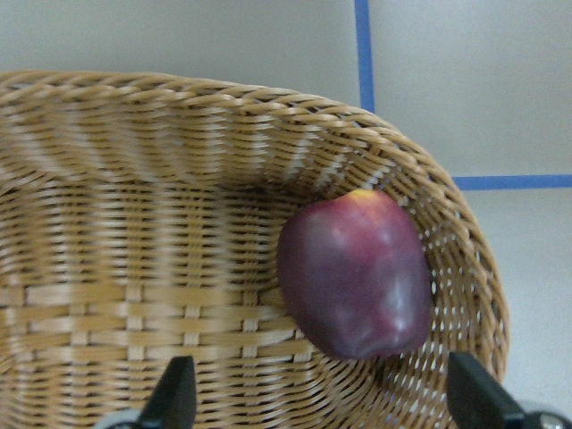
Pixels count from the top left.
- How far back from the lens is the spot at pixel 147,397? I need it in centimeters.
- 22.9 centimeters
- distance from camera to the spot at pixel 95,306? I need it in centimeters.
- 22.7 centimeters
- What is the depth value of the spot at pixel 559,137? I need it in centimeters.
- 29.8 centimeters
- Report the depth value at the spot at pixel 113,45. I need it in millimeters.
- 248 millimeters
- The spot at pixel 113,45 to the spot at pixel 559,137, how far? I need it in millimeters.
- 309 millimeters
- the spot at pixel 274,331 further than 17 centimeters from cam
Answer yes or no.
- yes
